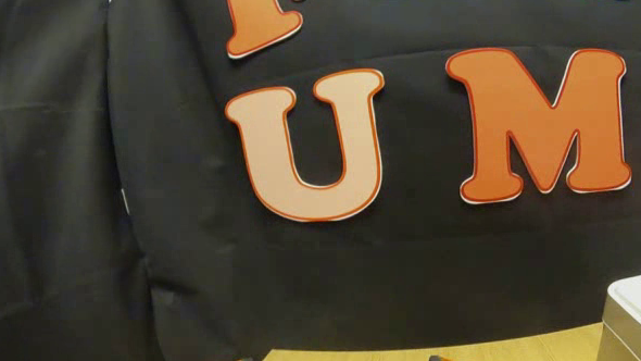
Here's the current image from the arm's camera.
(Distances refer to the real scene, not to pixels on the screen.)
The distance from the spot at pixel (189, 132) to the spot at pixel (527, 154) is 0.641 m.
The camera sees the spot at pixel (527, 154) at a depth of 0.503 m.
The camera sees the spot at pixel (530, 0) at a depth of 0.485 m.
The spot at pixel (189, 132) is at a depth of 0.684 m.
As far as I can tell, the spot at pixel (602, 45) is 0.449 m from the camera.
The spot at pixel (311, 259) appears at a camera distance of 0.634 m.
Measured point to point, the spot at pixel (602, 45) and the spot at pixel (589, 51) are 0.047 m apart.
